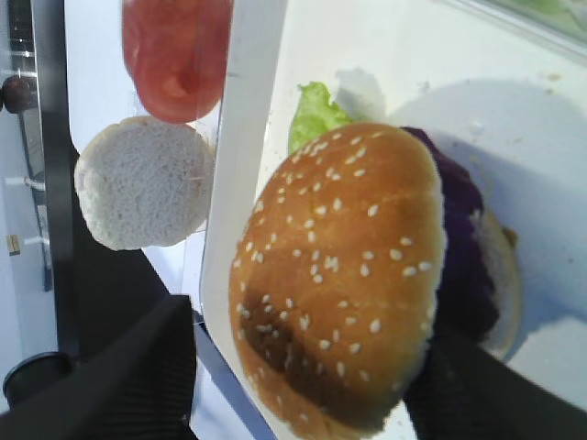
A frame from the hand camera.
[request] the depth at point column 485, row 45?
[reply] Roughly 141 mm.
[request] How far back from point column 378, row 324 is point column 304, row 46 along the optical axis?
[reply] Roughly 117 mm.
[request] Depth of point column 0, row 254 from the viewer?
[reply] Roughly 1471 mm.
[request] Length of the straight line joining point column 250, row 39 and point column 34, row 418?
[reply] Roughly 187 mm.
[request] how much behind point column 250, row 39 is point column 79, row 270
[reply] Roughly 600 mm.
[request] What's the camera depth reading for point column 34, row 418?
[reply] Roughly 66 mm.
